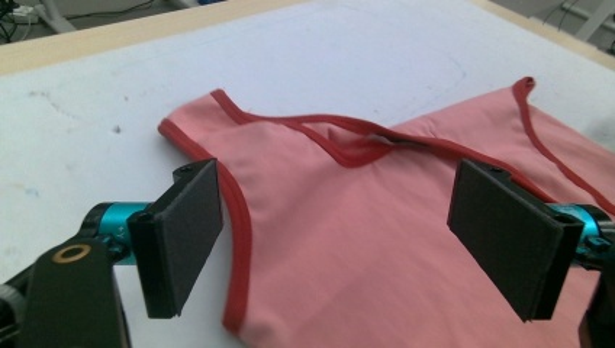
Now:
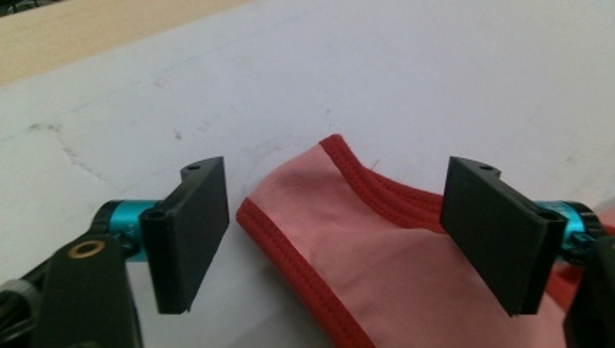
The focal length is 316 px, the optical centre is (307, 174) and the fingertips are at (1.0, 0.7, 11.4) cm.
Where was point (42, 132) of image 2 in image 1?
[37, 96]
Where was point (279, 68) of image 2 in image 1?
[194, 67]
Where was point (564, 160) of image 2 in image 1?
[372, 111]
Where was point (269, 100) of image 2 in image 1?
[185, 82]
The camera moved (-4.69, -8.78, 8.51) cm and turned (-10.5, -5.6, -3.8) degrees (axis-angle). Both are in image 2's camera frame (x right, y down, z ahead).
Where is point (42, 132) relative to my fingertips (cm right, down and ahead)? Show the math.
In image 1: (37, 96)
Lens distortion: small
Without the rotation = (37, 96) rotated by (10.5, 5.6, 3.8) degrees = (78, 22)
Parallax in y = 22 − 132 = -110 px
Pixels from centre = 22 − 174 = -152 px
Depth = (focal length × move down − pixels from centre × move ahead) ÷ parallax = (316 × (-8.78) − (-152) × 8.51) ÷ (-110) = (-2774.48 − (-1293.52)) ÷ (-110) = -1480.96 ÷ (-110) = 13.5 cm
Right of the camera ≈ -11.5 cm
Down from the camera ≈ -1.8 cm
Offset = (right, down, depth) − fingertips = (-11.5, -1.8, 13.5) − (1.0, 0.7, 11.4) = (-12.5, -2.5, 2.1) cm
Between the fingers? no
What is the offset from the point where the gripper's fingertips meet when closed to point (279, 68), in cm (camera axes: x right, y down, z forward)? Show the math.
In image 1: (194, 67)
Lens distortion: small
Without the rotation = (194, 67) rotated by (10.5, 5.6, 3.8) degrees = (229, -5)
Parallax in y = -5 − 68 = -73 px
Pixels from centre = -5 − 174 = -179 px
Depth = (focal length × move down − pixels from centre × move ahead) ÷ parallax = (316 × (-8.78) − (-179) × 8.51) ÷ (-73) = (-2774.48 − (-1523.29)) ÷ (-73) = -1251.19 ÷ (-73) = 17.1 cm
Right of the camera = (x − centre x) × depth ÷ focal length = (279 − 307) × 17.1 ÷ 316 = -1.5 cm
Down from the camera = (y − centre y) × depth ÷ focal length = (68 − 174) × 17.1 ÷ 316 = -5.7 cm
Offset = (right, down, depth) − fingertips = (-1.5, -5.7, 17.1) − (1.0, 0.7, 11.4) = (-2.5, -6.4, 5.7) cm
Between the fingers? no
